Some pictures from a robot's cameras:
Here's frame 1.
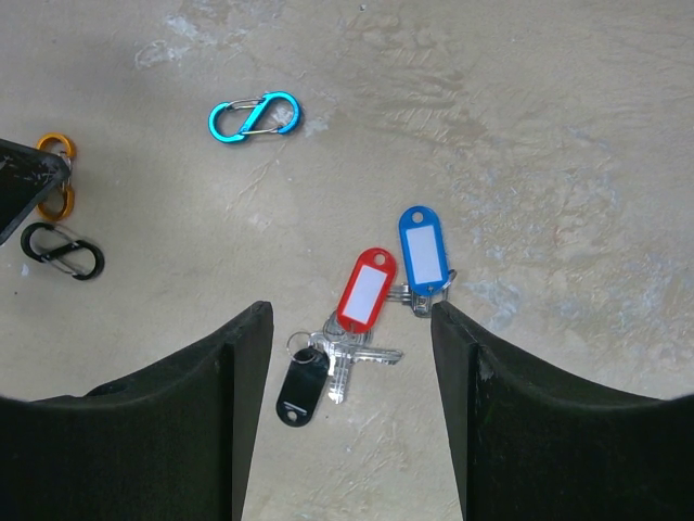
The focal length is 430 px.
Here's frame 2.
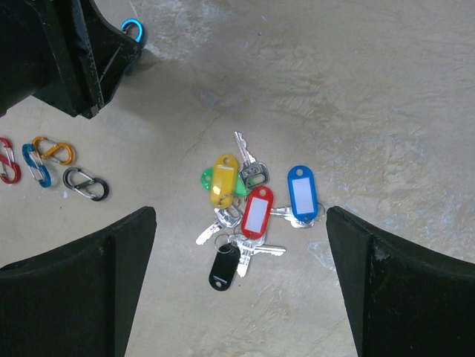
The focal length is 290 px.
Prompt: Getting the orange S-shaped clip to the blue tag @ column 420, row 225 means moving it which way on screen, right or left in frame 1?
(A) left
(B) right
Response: (B) right

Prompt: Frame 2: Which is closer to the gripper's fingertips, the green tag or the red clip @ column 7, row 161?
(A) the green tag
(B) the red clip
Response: (A) the green tag

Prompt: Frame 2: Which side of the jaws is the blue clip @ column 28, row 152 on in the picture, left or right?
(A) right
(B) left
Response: (B) left

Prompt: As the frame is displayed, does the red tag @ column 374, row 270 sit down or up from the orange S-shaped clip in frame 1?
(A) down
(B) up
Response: (A) down

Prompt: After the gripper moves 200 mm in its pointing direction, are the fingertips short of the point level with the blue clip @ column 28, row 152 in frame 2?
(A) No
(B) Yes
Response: (A) No

